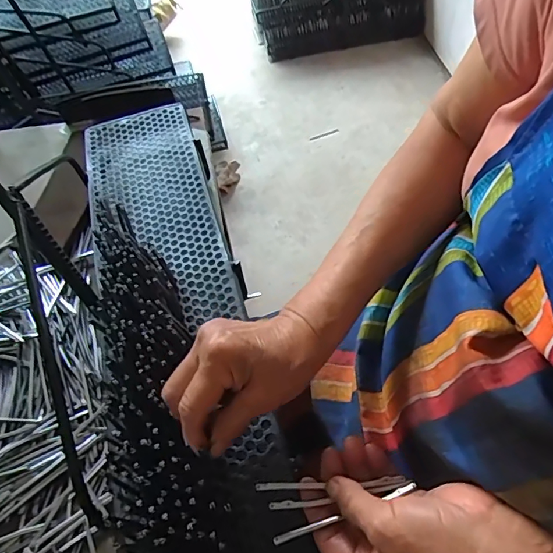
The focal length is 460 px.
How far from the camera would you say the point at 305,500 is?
0.324 meters

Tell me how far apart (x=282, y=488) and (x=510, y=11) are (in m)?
0.335

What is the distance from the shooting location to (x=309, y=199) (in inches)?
54.26

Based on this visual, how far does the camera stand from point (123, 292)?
0.430 meters

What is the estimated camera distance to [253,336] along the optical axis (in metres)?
0.322

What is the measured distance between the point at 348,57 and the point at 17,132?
1.361 metres

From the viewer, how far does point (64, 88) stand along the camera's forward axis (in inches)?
41.03

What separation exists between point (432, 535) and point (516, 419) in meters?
0.080

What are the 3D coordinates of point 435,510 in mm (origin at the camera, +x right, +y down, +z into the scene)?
(92, 137, 270)

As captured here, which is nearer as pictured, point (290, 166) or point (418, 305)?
point (418, 305)

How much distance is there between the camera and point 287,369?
1.048ft

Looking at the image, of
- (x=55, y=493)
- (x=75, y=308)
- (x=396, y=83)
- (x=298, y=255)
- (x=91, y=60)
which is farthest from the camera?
(x=396, y=83)

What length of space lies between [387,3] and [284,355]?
1.775 meters

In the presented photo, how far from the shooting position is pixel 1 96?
0.982 m

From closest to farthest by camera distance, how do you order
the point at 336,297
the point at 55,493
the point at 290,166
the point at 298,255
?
the point at 336,297, the point at 55,493, the point at 298,255, the point at 290,166

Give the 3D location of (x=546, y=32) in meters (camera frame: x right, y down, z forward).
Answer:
(0.135, -0.122, 0.232)

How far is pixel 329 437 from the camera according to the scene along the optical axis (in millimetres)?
440

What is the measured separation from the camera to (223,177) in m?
1.400

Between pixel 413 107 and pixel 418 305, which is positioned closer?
pixel 418 305

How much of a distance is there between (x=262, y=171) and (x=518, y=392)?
1.282m

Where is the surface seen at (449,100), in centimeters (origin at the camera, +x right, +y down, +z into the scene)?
(12.8, -13.0, 34.2)

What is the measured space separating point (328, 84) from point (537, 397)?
5.265 ft

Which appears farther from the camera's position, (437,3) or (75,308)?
(437,3)
